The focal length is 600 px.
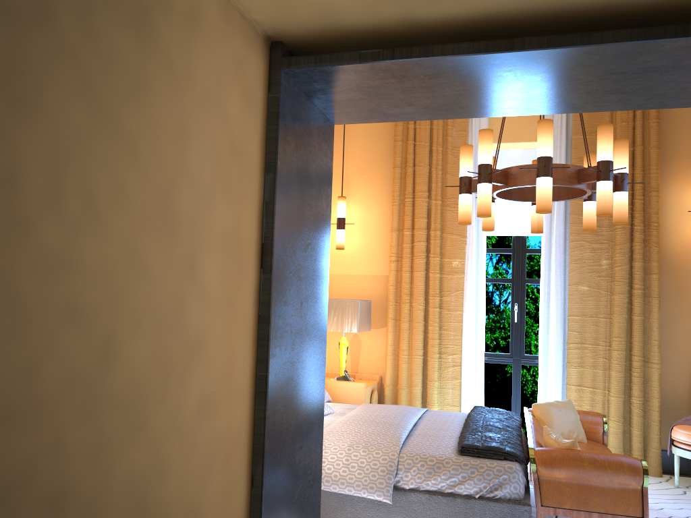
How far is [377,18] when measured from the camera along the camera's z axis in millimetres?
1682

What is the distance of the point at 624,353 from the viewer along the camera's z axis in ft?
17.1

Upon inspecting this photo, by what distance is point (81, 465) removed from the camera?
1.07m

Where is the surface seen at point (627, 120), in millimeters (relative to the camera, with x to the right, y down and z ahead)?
(2513, -1349, 5337)

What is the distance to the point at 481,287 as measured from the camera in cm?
570

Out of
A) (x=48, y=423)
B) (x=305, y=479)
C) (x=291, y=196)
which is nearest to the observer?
(x=48, y=423)

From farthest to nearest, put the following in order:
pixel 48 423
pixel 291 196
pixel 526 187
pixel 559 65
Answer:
pixel 526 187 > pixel 291 196 > pixel 559 65 > pixel 48 423

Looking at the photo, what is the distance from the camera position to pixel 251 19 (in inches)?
67.5

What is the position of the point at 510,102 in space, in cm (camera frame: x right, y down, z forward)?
(57, -59, 207)

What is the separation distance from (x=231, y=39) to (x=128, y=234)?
70cm

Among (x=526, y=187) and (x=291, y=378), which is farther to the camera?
(x=526, y=187)

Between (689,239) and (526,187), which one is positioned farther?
(689,239)

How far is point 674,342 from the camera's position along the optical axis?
532 cm

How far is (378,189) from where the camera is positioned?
6125 mm

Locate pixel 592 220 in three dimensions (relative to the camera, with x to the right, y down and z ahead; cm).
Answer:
(168, -35, 407)

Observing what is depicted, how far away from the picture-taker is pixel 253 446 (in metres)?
1.80

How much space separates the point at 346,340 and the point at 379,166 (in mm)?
1831

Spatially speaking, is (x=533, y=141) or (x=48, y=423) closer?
(x=48, y=423)

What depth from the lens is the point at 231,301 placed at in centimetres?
164

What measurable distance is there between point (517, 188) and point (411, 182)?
1.79 meters

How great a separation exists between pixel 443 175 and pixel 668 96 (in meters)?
3.87

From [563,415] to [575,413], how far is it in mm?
114

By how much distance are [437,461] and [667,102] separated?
88.7 inches
